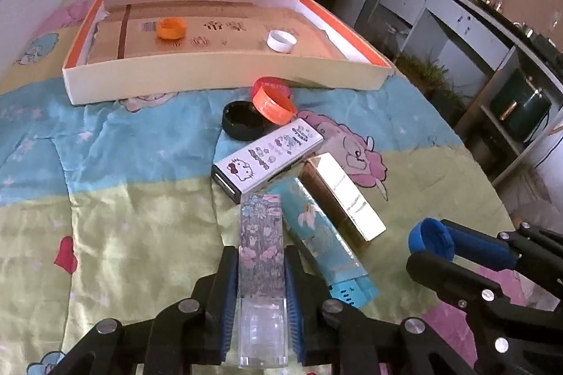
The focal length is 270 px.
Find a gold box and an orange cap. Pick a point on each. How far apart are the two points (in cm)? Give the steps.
Gold box: at (322, 177), depth ~ 15.2 cm
Orange cap: at (273, 105), depth ~ 16.7 cm
Gap across the image ~ 5.3 cm
Depth gap = 16.7 - 15.2 = 1.5 cm
Straight-line distance = sqrt(gap across the image**2 + depth gap**2) = sqrt(5.3**2 + 1.5**2) = 5.5 cm
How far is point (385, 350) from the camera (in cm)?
6.3
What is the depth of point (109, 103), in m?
0.167
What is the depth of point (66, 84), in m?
0.141
